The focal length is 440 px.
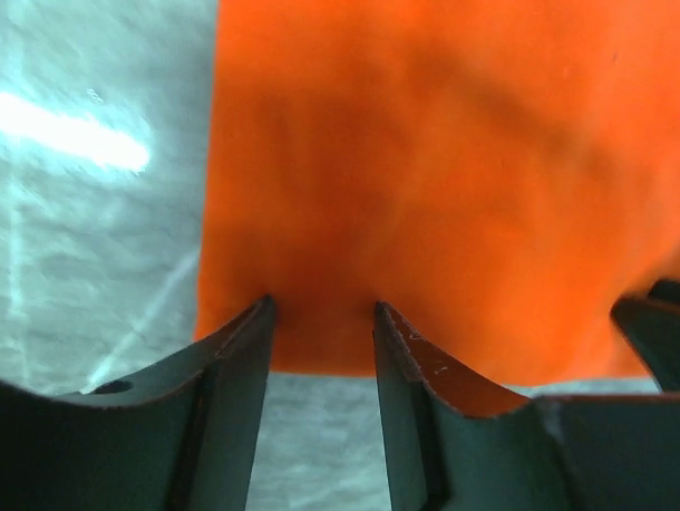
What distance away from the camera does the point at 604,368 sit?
203 mm

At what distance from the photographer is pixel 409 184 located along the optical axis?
0.450 feet

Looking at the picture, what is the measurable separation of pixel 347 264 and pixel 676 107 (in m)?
0.12

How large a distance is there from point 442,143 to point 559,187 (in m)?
0.05

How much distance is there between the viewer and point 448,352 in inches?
6.70

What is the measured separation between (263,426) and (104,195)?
11.0 cm

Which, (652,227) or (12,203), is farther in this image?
(652,227)

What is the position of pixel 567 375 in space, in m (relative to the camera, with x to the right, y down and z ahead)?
(0.103, 0.054, 0.196)

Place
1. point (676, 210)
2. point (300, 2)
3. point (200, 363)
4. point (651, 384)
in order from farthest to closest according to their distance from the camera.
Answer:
1. point (651, 384)
2. point (676, 210)
3. point (300, 2)
4. point (200, 363)

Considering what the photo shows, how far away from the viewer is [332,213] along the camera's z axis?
0.452 feet

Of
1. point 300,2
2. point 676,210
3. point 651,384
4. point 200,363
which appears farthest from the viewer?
point 651,384

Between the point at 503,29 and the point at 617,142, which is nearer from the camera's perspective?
the point at 503,29

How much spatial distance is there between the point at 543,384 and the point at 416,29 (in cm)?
15.7

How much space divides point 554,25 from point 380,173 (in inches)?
2.54

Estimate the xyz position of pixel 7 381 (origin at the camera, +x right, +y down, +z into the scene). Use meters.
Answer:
(-0.111, 0.042, 0.143)

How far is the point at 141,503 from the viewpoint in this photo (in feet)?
0.20

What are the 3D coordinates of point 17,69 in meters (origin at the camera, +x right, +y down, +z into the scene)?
(-0.080, -0.046, 0.107)

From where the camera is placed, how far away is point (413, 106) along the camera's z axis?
0.416ft

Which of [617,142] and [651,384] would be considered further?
[651,384]

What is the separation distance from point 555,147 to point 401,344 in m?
0.09

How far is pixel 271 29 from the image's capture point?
0.367ft

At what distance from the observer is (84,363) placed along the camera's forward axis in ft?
0.48

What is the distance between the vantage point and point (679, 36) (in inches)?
5.29
